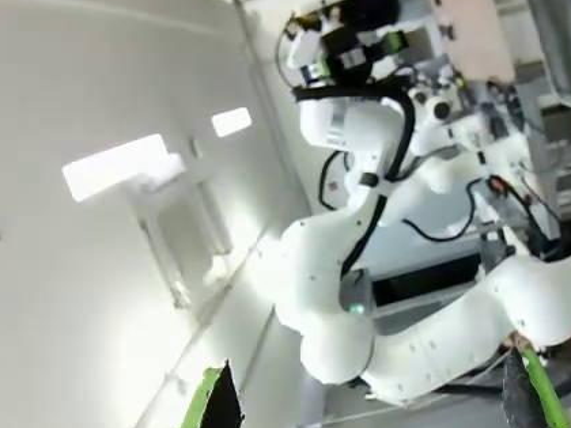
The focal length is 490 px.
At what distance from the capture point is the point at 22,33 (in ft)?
6.58

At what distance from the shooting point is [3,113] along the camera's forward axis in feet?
5.94

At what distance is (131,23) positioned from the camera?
3086 millimetres

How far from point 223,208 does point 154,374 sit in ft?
5.30

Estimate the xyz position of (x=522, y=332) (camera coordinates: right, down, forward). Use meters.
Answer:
(0.352, 0.176, 0.671)

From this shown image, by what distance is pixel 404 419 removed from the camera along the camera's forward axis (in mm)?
3725

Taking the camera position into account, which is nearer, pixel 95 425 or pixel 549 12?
pixel 549 12

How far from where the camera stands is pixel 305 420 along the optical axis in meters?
3.78

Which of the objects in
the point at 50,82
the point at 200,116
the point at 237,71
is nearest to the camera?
the point at 50,82

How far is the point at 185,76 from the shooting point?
3.71 meters

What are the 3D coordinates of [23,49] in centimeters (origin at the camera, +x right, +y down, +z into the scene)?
(-121.7, -75.8, 199.5)

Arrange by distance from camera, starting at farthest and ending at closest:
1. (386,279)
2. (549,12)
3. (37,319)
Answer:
1. (386,279)
2. (37,319)
3. (549,12)

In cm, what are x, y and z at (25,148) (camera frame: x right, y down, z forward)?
(-110.7, -28.3, 190.8)

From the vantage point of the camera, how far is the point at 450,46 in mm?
2331

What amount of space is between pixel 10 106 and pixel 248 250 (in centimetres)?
230.2

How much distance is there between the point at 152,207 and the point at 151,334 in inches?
29.49

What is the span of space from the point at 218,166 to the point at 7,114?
2080 mm

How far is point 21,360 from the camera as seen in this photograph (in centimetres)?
156.5

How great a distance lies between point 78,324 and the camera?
1916mm

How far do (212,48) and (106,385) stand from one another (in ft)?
11.13

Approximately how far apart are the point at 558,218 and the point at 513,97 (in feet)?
1.64

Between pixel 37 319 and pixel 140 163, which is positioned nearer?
pixel 37 319

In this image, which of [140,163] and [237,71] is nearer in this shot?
[140,163]
